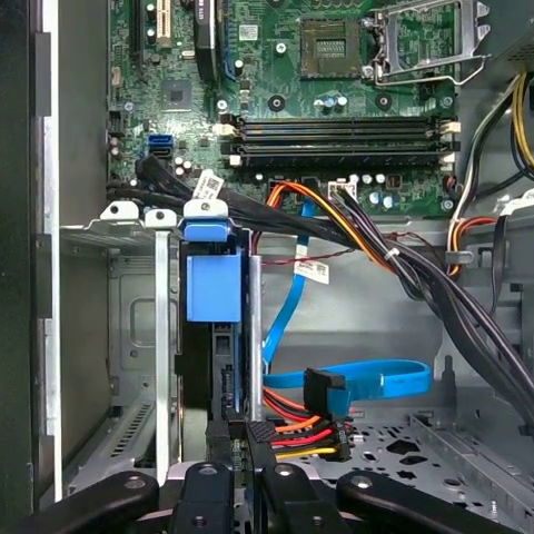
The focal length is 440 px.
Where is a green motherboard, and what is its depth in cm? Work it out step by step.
Location: (290, 82)
Edges: (110, 108), (454, 108)
Span in the image = 454 - 110 = 344 px
Real span ≈ 24.3 cm
Depth = focal length * real span / span in the image = 440 * 24.3 / 344 = 31.1 cm
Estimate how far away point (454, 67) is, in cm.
30.0
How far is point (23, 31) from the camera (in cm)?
16.0
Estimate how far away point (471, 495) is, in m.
0.217
